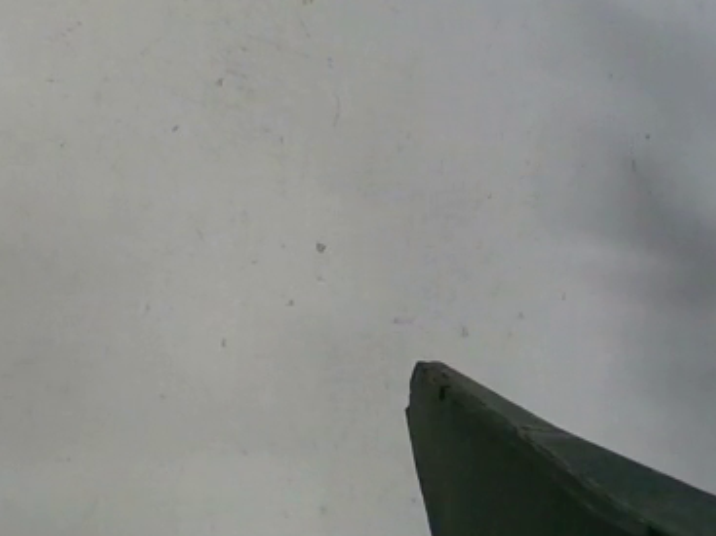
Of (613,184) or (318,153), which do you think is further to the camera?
(613,184)

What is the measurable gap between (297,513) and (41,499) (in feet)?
0.369

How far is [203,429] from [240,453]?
0.020 metres

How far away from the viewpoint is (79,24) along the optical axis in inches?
12.88

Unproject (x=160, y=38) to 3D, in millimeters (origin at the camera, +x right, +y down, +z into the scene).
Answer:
(-84, -98, 351)

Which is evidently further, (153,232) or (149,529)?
(153,232)

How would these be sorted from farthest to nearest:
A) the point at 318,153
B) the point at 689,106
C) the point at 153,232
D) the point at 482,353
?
the point at 689,106, the point at 482,353, the point at 318,153, the point at 153,232

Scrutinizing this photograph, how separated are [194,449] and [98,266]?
0.267 feet

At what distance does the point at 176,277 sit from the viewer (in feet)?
1.099

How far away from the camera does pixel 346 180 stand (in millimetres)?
405

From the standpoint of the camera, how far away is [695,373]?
55.8cm

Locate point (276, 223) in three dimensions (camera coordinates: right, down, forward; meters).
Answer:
(-0.037, -0.020, 0.373)

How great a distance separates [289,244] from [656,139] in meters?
0.304

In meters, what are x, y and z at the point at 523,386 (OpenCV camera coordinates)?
(0.082, 0.061, 0.456)

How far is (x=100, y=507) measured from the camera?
29.7cm

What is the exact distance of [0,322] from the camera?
0.285m

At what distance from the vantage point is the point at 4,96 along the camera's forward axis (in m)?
0.301

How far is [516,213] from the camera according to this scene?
0.479 metres

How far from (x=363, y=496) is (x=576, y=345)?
0.170 meters

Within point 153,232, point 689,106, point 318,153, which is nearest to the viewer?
point 153,232

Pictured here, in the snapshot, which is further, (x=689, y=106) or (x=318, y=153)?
(x=689, y=106)

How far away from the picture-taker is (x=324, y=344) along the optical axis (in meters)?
0.379

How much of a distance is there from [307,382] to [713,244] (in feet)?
1.122
